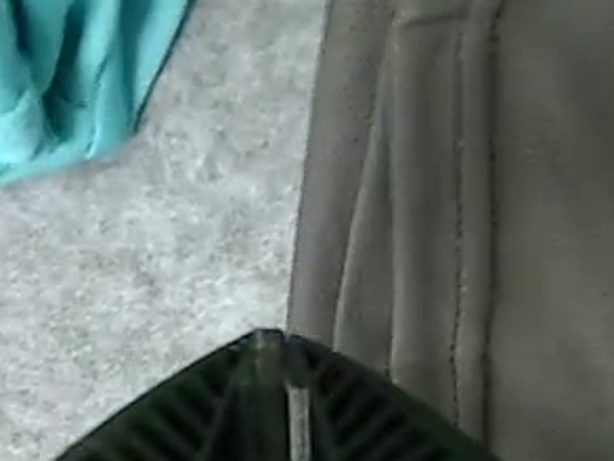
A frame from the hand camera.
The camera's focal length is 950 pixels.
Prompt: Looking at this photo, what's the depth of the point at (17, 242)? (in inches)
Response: ~6.8 in

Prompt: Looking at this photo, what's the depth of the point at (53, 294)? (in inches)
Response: ~6.9 in

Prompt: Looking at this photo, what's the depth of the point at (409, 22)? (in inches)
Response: ~6.1 in

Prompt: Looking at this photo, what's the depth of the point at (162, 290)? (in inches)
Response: ~6.8 in

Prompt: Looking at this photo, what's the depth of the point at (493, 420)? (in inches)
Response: ~7.1 in

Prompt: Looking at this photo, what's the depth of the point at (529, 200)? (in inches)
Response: ~6.5 in

